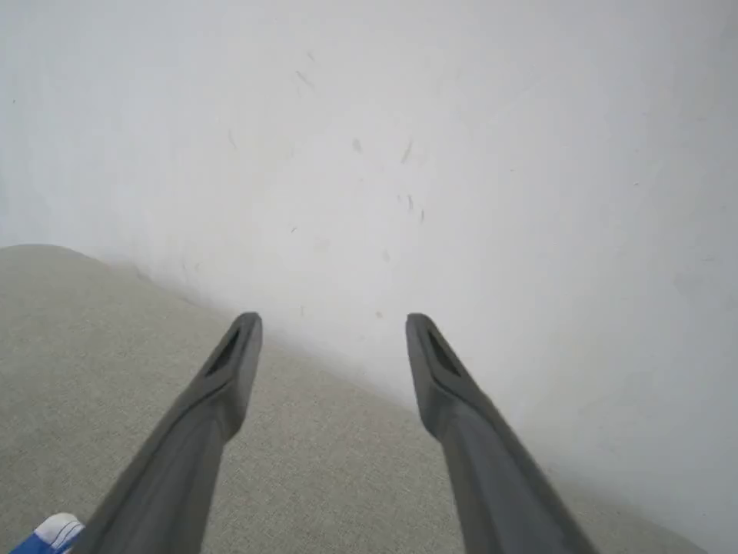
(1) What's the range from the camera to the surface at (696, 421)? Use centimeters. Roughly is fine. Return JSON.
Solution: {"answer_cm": 41}
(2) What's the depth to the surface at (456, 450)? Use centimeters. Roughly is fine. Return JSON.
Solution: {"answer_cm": 7}
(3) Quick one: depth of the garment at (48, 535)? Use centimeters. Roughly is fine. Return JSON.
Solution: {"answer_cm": 23}
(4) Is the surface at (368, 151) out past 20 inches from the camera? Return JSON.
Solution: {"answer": false}
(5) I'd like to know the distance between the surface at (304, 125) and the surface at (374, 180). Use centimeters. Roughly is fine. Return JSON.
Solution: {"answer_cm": 11}
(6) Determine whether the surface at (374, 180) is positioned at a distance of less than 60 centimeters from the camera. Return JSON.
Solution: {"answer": true}
